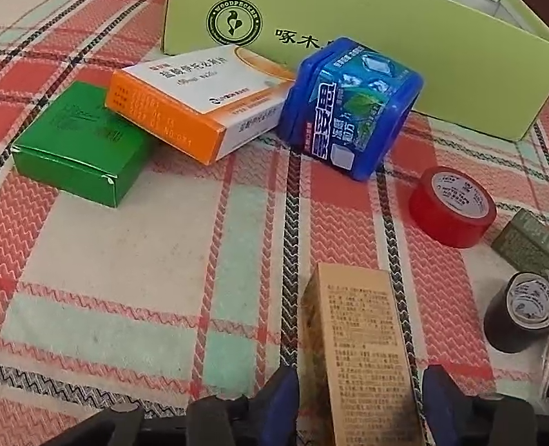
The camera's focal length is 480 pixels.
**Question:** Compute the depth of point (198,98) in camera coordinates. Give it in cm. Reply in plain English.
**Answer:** Point (198,98) lies at roughly 21.4 cm from the camera.

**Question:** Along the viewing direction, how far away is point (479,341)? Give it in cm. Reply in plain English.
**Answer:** Measured from the camera, point (479,341) is 19.8 cm away.

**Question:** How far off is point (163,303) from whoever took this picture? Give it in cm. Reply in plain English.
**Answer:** Seen from the camera, point (163,303) lies at a depth of 18.1 cm.

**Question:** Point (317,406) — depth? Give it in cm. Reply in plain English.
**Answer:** Point (317,406) is at a depth of 16.0 cm.

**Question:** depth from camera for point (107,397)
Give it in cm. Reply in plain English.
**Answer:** The distance from the camera to point (107,397) is 14.9 cm.

